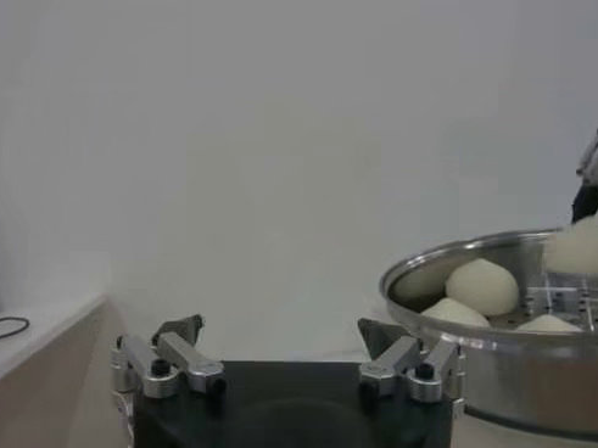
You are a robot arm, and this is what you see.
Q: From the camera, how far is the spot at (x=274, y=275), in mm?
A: 734 mm.
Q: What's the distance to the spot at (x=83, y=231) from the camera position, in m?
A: 0.729 m.
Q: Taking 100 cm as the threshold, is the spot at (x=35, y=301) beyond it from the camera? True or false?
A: False.
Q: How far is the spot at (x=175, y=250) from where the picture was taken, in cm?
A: 73.1 cm.
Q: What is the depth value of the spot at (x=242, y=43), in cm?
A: 69.2 cm.
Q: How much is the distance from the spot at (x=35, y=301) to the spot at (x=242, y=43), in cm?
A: 62.7 cm.
